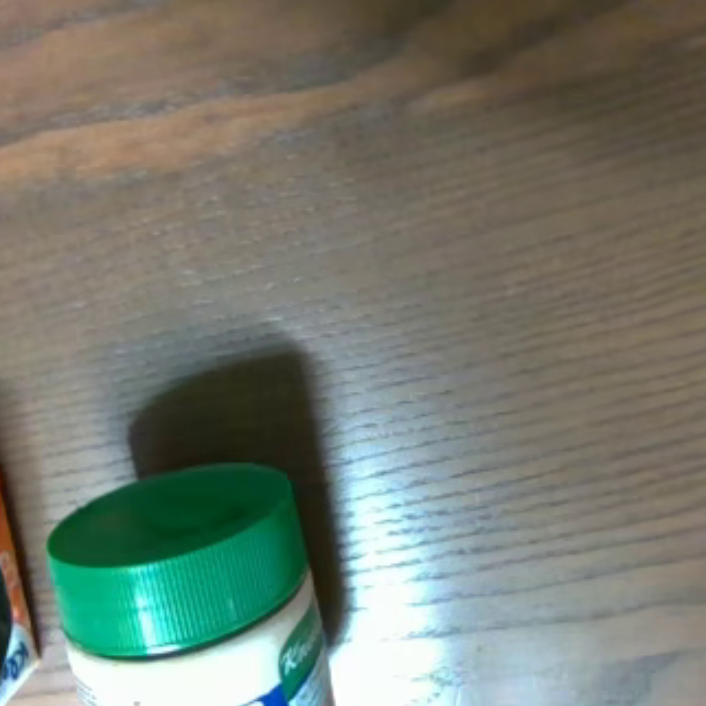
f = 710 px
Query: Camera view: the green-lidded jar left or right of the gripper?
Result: left
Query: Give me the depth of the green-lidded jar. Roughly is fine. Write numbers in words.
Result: sixteen centimetres
